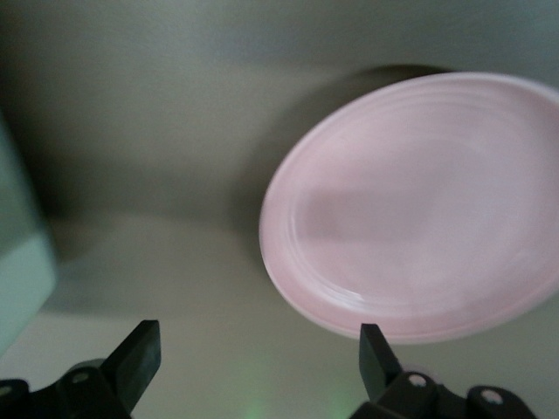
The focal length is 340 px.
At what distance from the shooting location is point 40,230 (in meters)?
0.22

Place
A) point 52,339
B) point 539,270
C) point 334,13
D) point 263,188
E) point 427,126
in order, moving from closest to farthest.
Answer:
point 334,13, point 427,126, point 263,188, point 539,270, point 52,339

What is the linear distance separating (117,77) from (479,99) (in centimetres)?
19.5

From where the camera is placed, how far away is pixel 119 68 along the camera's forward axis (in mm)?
180

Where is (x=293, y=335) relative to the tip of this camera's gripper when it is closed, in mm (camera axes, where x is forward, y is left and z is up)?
(143, -20, -49)

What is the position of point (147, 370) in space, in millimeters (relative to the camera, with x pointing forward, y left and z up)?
(138, 55, -64)

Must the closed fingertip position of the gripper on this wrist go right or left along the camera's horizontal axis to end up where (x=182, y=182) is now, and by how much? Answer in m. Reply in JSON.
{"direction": "left", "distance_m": 0.055}

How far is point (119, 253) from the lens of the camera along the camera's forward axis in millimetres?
260

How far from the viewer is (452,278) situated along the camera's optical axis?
0.26m

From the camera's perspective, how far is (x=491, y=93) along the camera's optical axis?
0.18 metres

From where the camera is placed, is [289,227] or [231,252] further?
[231,252]

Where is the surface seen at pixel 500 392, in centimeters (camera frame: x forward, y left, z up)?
(9.8, -6.3, -5.2)

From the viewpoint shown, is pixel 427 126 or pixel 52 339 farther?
pixel 52 339

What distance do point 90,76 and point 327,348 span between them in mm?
283

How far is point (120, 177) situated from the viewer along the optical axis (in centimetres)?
22.0

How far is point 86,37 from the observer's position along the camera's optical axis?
0.563 feet

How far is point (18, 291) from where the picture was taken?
0.678 feet

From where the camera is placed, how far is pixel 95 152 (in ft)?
0.69

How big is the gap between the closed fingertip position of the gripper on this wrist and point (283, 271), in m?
0.08

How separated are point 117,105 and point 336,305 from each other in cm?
20.5

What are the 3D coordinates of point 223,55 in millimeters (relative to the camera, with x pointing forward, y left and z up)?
(173, 30, 81)

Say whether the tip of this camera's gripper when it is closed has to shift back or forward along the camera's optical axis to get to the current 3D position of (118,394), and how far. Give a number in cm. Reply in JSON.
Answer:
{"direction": "back", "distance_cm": 4.8}

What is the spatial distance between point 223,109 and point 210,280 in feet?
0.46

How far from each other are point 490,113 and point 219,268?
0.20 meters

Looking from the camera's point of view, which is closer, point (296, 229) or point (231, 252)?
point (296, 229)

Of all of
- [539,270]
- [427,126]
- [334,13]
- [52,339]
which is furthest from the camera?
[52,339]

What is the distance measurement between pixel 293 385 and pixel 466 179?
0.28 m
